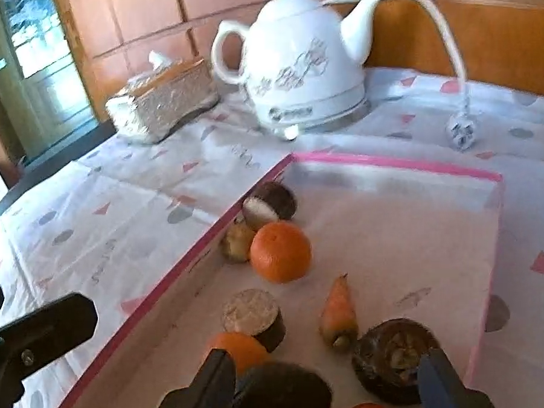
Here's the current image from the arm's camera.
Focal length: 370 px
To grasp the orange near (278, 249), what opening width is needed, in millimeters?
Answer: ~38 mm
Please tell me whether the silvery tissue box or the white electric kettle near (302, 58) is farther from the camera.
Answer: the silvery tissue box
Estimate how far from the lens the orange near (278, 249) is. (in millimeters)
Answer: ~218 mm
